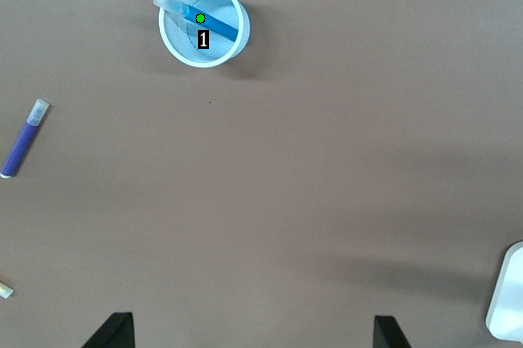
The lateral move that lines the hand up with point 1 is 3.1 inches to the left.
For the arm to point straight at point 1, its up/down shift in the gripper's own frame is 7.9 inches up.
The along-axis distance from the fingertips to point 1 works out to 12.1 inches.
